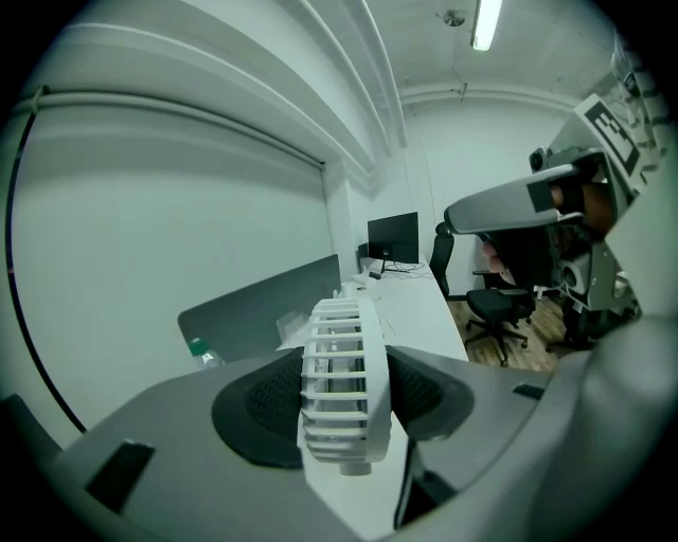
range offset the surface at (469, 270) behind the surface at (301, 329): 4.2 ft
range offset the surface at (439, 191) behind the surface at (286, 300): 4.0 ft
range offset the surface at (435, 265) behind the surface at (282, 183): 2.3 ft
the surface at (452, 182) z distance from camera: 5.4 ft
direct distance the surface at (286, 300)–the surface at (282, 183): 2.4 ft
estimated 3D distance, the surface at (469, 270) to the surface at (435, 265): 2.4 ft
